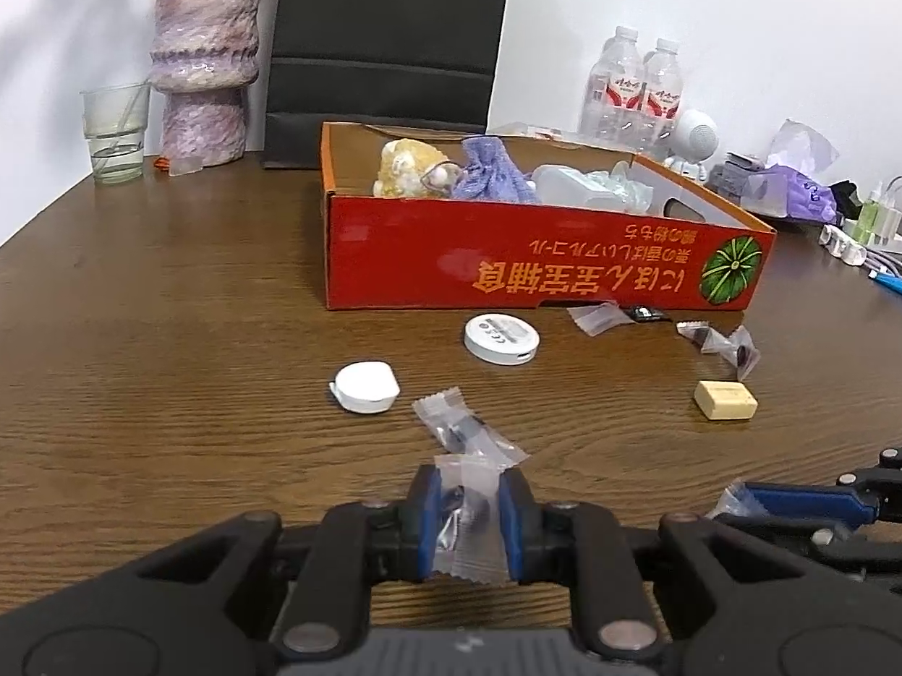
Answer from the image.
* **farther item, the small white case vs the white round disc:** the white round disc
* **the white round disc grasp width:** 41 millimetres
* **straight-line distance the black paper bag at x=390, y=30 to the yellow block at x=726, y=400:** 508 millimetres
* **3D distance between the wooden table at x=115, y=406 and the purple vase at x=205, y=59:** 445 millimetres
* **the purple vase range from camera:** 473 millimetres
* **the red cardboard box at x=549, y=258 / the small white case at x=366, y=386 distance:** 150 millimetres
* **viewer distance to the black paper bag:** 519 millimetres
